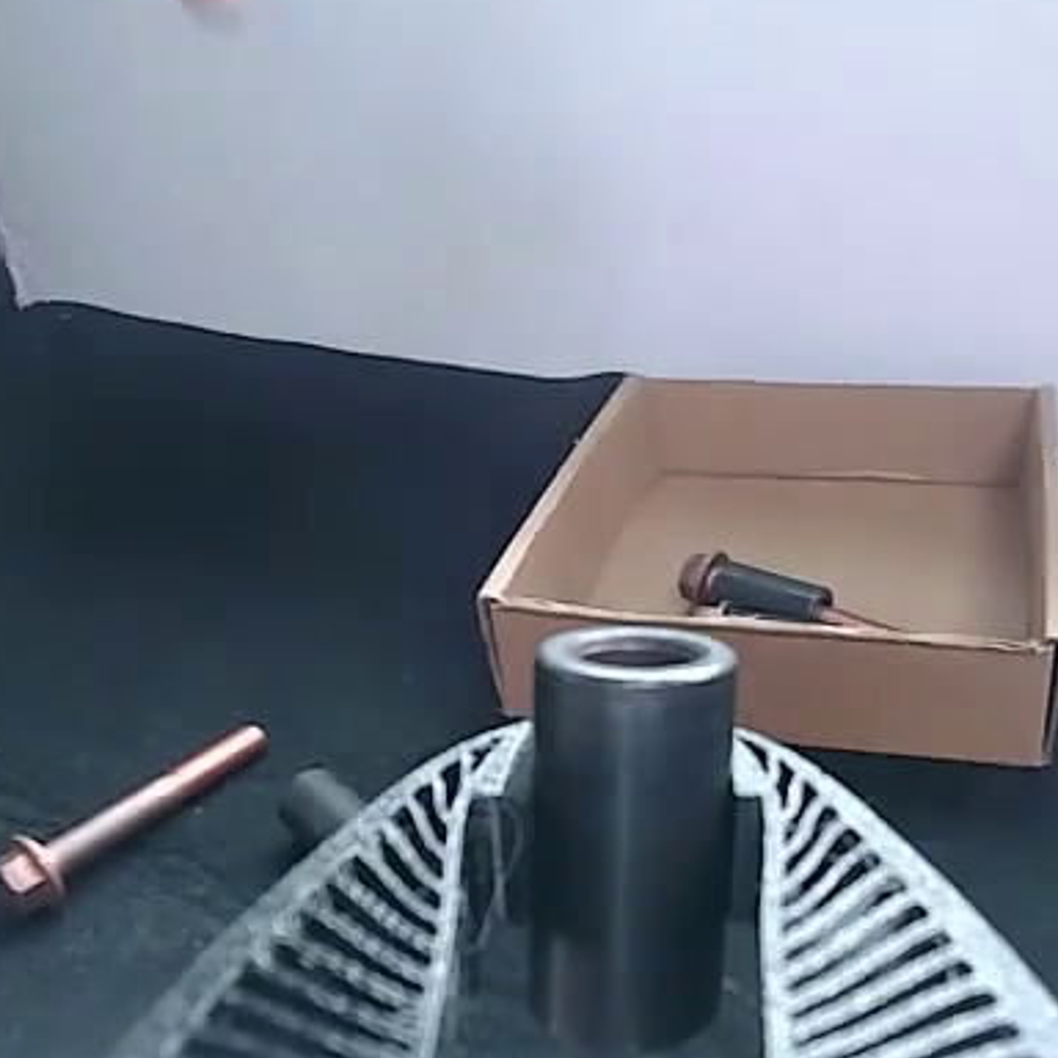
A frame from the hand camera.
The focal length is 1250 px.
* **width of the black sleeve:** 2 cm
